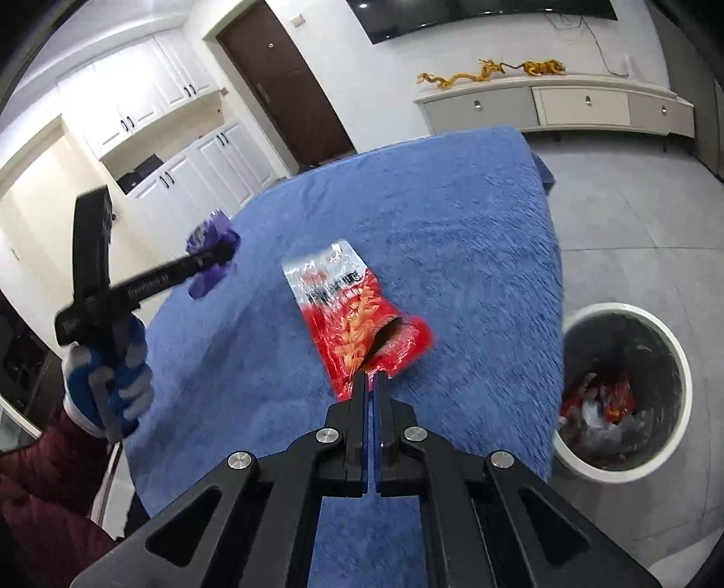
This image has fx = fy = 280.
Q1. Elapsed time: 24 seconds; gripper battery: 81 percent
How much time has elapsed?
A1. 24 seconds

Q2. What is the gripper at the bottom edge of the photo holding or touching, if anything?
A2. Its closed jaws are at the lower edge of the red food packet, but it doesn't clearly have a grip on it.

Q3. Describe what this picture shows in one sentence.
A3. A gripper reaches over a blue cloth-covered surface with a crumpled red packet on it, while a gloved person at the left holds a tool gripping something purple and a bin with wrappers in it stands on the floor to the right.

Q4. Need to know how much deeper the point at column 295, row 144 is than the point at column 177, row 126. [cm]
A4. I'd say 77.5 centimetres.

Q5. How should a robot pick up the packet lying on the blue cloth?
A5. Open the jaws, pinch a raised, crumpled part of the packet gently, and lift it slowly so that it doesn't slip or spill anything left inside.

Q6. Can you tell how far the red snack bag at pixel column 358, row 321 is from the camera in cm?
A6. The red snack bag at pixel column 358, row 321 sits about 16.7 centimetres away.

